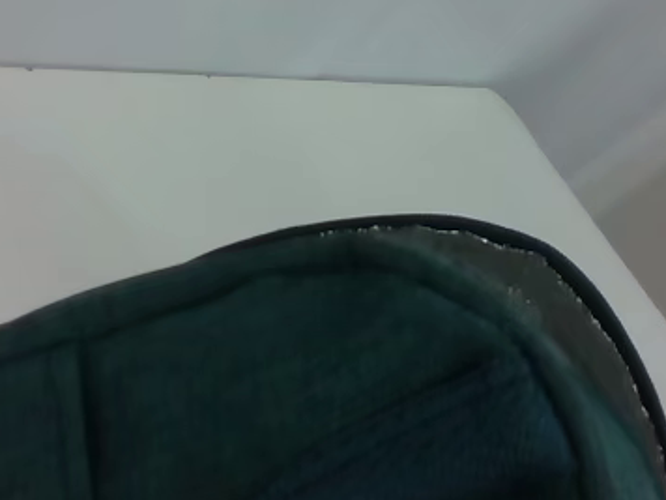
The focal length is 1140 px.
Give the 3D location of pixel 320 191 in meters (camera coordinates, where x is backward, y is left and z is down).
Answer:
(-0.659, 0.007, -0.034)

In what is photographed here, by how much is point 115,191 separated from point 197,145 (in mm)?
81

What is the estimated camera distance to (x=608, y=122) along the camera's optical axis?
3.899ft

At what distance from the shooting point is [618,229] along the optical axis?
4.936ft

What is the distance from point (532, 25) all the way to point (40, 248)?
1.582 feet

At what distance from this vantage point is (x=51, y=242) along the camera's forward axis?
1.571ft

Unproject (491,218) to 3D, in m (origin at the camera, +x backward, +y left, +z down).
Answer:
(-0.807, -0.111, -0.023)

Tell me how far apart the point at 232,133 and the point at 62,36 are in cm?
13.1

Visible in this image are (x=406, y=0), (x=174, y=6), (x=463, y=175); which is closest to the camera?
(x=174, y=6)

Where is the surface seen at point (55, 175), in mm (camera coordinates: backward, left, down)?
(-504, 124, -33)

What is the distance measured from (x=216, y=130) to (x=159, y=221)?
0.096 metres

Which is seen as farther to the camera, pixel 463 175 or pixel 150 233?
pixel 463 175

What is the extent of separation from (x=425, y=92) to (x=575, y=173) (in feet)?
1.670

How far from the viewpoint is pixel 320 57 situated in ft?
2.280

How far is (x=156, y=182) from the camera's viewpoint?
553 millimetres

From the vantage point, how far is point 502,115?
0.929 meters

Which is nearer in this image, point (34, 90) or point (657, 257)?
point (34, 90)

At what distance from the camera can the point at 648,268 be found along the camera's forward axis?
4.893 feet

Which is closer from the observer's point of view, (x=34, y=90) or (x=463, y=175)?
(x=34, y=90)

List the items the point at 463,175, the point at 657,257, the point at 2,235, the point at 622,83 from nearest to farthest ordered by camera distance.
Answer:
the point at 2,235 < the point at 463,175 < the point at 622,83 < the point at 657,257

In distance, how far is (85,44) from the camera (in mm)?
537

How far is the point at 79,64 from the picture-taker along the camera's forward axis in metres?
0.553

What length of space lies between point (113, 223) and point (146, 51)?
10.8 centimetres
